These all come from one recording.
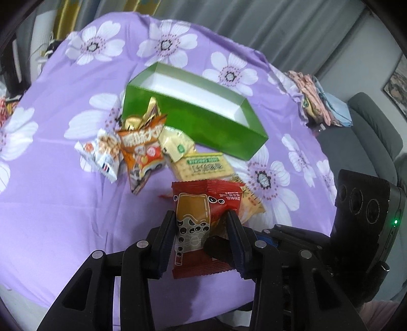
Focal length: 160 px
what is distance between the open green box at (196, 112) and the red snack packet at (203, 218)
17.8 cm.

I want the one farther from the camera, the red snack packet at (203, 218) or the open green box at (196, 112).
The open green box.

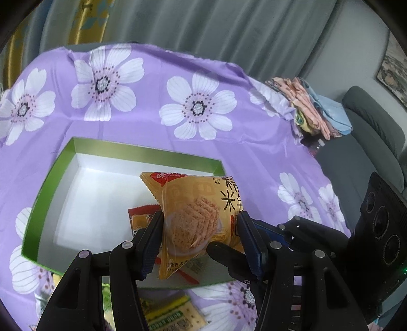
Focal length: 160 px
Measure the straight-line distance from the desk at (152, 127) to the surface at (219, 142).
18.4 cm.

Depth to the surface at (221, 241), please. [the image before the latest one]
10.3 cm.

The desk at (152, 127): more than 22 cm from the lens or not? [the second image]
Yep.

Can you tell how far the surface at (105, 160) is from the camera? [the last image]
23.1 cm.

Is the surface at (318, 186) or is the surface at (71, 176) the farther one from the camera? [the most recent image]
The surface at (318, 186).

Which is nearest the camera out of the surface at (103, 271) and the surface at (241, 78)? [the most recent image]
The surface at (103, 271).

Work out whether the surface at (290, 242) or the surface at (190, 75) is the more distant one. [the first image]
The surface at (190, 75).

